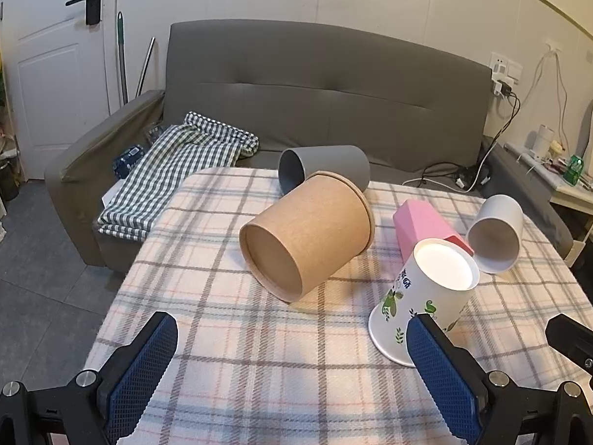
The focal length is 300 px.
Prompt: Suppose a bug flipped the camera feed horizontally. Would the brown paper cup at [319, 225] then show up to the left or right of the white cup at [436, 282]?
Response: right

Prompt: True or false: from the camera, it is false that the brown paper cup at [319, 225] is left of the white cup at [436, 282]?
Response: false

